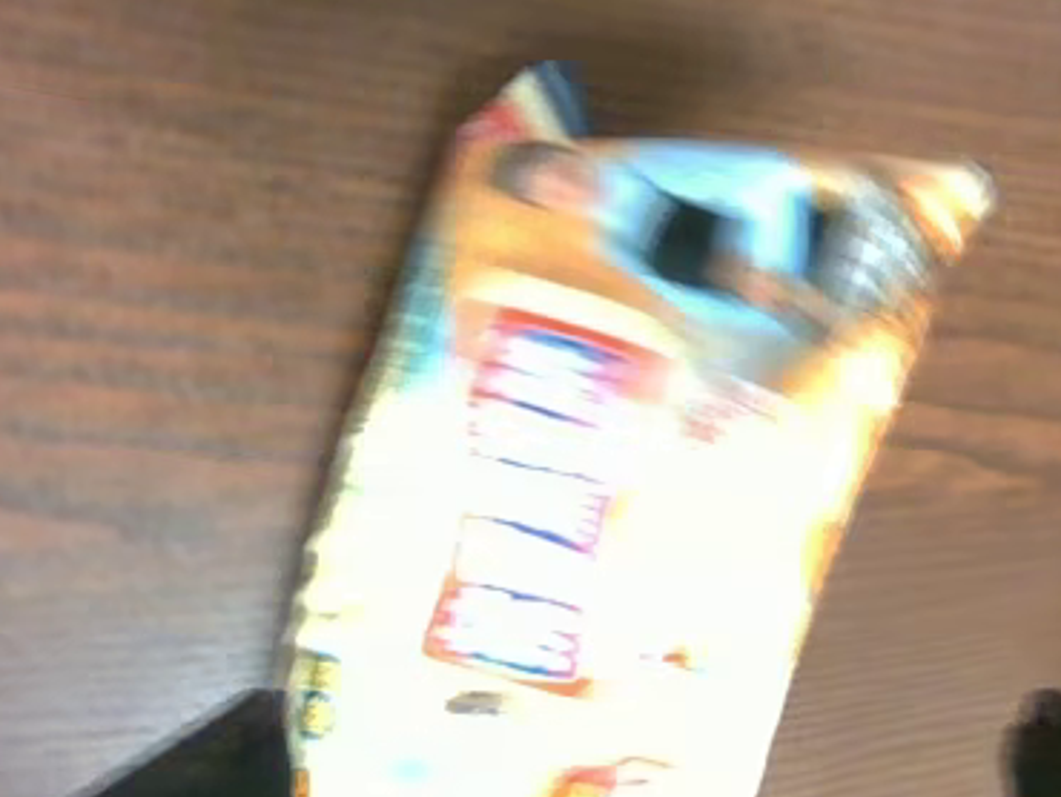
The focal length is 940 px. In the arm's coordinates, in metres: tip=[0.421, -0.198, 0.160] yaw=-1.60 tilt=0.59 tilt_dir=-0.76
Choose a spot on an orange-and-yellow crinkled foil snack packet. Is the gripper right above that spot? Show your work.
Orange-and-yellow crinkled foil snack packet: pixel (669, 388)
Spot straight below the gripper: (440, 572)
Gap right in the image ≈ 0.041 m
Gap up in the image ≈ 0.036 m
Image right, in the arm's axes = (cos(yaw), sin(yaw)) = (cos(-1.60), sin(-1.60)) = (-0.029, -1.000)
Image up, in the arm's axes = (-sin(yaw), cos(yaw)) = (1.000, -0.029)
Move = gap right × image right + gap up × image up = 0.041 × (-0.029, -1.000) + 0.036 × (1.000, -0.029) = (0.035, -0.042) m
Goal = tip + move = (0.421, -0.198) + (0.035, -0.042) = (0.456, -0.240) m
Length of the move = √(0.035² + (-0.042)²) = 0.055 m
Lined up (within 0.02 m)? 0.055 ≥ 0.02, so no
